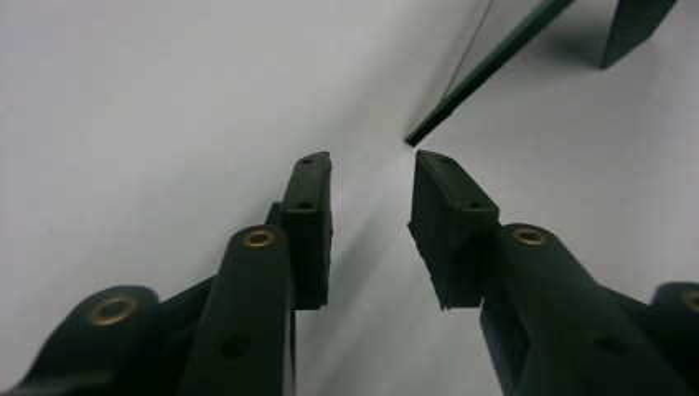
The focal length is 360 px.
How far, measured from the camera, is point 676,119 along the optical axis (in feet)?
0.59

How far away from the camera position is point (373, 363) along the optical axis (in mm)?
116

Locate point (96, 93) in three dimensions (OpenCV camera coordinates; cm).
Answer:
(-10.6, -4.4, 14.9)

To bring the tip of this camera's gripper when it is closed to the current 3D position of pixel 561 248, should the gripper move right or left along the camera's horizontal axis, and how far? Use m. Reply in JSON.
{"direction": "right", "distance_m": 0.038}

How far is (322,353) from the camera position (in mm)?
116

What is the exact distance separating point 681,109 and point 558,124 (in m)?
0.07

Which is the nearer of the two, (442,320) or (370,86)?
(442,320)

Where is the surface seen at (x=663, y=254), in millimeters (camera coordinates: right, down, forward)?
(128, 23, 145)

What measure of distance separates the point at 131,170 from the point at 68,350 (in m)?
0.10

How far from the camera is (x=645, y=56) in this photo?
0.649 ft

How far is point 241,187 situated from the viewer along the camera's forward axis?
0.450 feet

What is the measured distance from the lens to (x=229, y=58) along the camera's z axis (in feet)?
0.54

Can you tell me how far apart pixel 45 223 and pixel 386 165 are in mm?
126

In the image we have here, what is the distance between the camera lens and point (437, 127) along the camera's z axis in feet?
0.53

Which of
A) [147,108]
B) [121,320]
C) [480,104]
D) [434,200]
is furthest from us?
[480,104]

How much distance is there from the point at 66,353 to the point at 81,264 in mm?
85

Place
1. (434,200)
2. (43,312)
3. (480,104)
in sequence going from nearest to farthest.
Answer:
(434,200) < (43,312) < (480,104)

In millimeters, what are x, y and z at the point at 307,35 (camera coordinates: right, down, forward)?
(-21, -80, 175)

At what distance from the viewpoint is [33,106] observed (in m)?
0.14

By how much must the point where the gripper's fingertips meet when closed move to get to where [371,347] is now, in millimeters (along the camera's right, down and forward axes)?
(3, 54, 10)

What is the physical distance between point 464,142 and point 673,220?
0.312 ft

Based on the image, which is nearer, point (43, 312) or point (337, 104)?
point (43, 312)

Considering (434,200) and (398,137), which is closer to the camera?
(434,200)

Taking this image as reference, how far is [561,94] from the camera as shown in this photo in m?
0.18

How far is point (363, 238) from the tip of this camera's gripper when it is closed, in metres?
0.03

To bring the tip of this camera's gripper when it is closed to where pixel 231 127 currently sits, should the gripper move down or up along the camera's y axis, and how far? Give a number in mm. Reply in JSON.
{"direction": "up", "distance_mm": 24}
